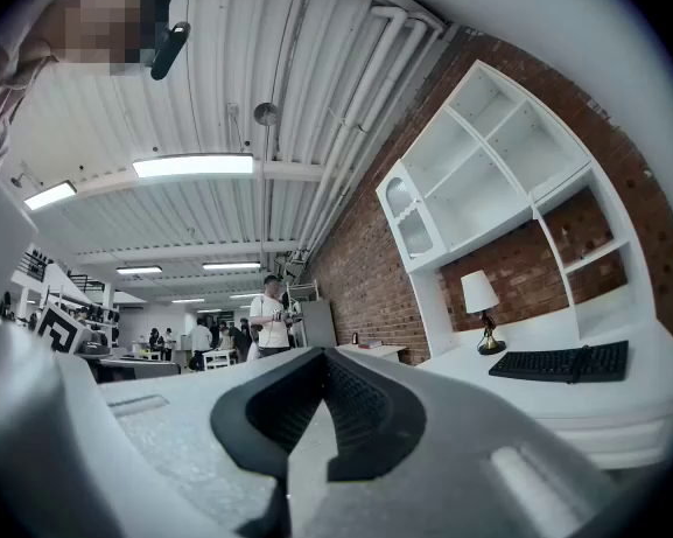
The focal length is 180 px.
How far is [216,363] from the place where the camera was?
3.016 meters

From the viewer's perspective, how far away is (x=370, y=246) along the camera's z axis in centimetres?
188.1

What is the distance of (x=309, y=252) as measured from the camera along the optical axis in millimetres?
3339

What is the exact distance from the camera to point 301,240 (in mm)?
2918

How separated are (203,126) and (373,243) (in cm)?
207.9

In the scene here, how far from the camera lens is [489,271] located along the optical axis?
82.8cm

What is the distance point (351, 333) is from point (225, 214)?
2622 mm

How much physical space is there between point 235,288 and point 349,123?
199.93 inches

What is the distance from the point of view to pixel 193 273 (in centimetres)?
401.5

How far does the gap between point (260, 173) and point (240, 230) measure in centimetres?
158.4

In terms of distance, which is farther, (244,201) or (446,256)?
(244,201)

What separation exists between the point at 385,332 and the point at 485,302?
3.945 feet

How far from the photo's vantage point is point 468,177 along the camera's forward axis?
728 millimetres

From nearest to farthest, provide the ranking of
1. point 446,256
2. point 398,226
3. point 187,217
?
1. point 446,256
2. point 398,226
3. point 187,217

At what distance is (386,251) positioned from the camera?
1.646 meters

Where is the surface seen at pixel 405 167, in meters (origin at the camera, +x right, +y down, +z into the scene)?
(0.414, -0.597, 0.926)

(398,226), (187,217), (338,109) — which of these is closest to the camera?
(398,226)

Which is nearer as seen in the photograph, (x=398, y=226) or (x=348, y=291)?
(x=398, y=226)

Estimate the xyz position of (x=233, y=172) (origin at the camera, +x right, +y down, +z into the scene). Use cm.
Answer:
(-94.6, -90.0, 135.9)

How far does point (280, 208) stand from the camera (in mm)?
2594

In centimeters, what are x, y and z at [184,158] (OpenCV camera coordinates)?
(-126.3, -92.9, 102.9)

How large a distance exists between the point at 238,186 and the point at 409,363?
109.52 inches

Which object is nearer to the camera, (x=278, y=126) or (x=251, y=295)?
(x=278, y=126)
